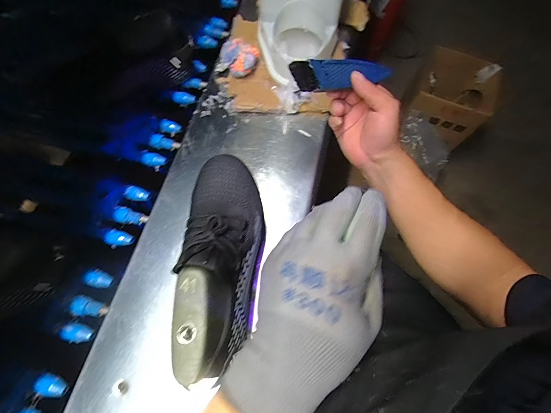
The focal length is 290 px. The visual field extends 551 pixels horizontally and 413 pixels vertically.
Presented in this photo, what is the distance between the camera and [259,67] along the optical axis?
1.680 ft

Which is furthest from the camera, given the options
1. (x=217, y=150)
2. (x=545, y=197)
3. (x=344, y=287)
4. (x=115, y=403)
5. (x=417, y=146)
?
(x=545, y=197)

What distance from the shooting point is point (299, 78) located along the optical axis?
1.098 feet

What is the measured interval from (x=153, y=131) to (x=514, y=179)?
5.557 ft

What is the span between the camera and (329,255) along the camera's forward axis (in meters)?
0.187

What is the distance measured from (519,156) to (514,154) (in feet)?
0.077

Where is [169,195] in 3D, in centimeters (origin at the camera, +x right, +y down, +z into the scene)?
(-15.9, -1.7, 43.5)

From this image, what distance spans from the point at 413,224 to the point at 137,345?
382mm

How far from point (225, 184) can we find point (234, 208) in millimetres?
35

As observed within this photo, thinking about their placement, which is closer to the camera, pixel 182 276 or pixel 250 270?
pixel 182 276

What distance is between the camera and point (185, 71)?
516mm

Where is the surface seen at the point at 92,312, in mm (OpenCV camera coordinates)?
(-258, 149, 406)

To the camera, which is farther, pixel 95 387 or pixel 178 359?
pixel 95 387

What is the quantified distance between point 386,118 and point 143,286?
375 millimetres

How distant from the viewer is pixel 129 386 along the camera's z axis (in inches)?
13.80

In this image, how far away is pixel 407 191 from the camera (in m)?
0.361

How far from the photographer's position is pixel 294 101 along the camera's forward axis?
1.575 ft

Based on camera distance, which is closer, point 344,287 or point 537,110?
point 344,287

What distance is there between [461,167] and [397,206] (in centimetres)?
125.5

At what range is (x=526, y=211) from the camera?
60.16 inches

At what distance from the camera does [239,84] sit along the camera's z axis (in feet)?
1.659

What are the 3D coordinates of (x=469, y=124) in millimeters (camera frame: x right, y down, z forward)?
(708, -299, 1052)

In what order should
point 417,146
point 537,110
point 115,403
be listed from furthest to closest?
point 537,110, point 417,146, point 115,403
